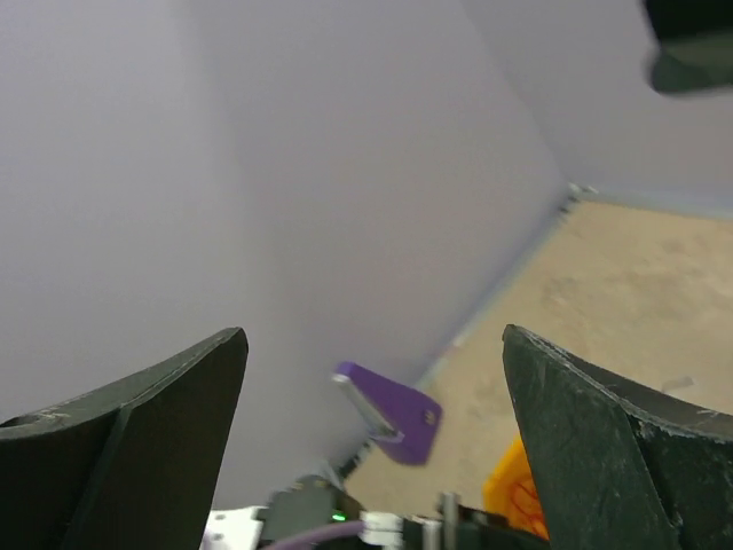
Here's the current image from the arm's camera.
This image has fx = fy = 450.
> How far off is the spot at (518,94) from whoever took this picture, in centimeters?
82.2cm
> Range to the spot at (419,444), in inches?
28.4in
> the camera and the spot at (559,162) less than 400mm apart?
nope
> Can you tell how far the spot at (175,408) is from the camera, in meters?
0.098m
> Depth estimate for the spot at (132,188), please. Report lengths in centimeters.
61.4cm
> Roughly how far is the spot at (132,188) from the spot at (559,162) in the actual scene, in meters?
0.763m
